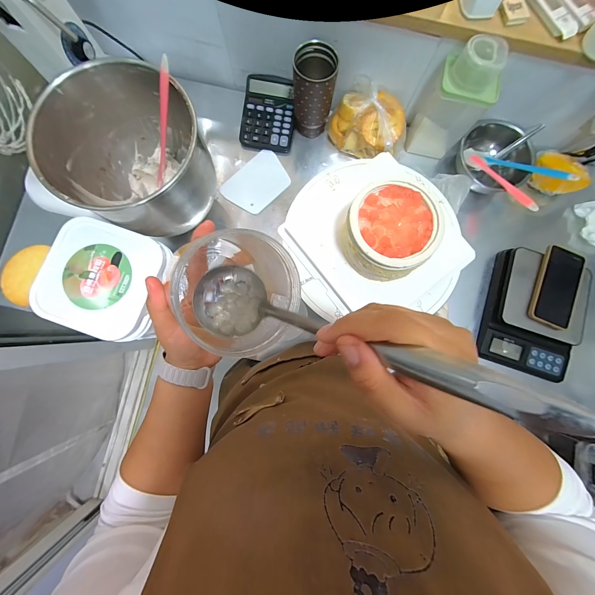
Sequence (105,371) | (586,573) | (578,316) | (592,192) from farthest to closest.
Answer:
(105,371) → (592,192) → (578,316) → (586,573)

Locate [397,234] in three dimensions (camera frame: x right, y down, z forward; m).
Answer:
(0.127, -0.080, 0.329)

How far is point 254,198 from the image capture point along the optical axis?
0.577 m

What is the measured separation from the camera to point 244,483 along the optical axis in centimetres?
18.5

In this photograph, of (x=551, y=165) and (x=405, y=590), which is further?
(x=551, y=165)

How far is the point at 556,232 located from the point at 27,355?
154.1 cm

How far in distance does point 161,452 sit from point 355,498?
0.695 ft

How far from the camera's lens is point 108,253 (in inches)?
15.76

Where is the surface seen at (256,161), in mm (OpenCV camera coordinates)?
(-93, -310, 588)

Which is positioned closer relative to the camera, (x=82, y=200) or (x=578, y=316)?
(x=82, y=200)

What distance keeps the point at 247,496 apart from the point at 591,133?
876 millimetres

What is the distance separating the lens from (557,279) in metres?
0.536

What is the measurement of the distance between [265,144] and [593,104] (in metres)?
0.663

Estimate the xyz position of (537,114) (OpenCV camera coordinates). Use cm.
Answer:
(50.3, -38.4, 54.1)

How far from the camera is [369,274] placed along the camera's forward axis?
0.383 meters

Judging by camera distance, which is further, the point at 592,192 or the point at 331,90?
the point at 592,192

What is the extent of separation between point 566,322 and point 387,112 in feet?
1.838

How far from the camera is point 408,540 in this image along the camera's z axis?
158 millimetres

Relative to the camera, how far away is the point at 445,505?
184 millimetres

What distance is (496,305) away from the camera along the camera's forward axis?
0.537m

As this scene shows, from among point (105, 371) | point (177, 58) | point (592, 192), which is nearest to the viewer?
point (177, 58)

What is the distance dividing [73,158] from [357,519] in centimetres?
60.5

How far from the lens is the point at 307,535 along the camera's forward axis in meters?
0.153
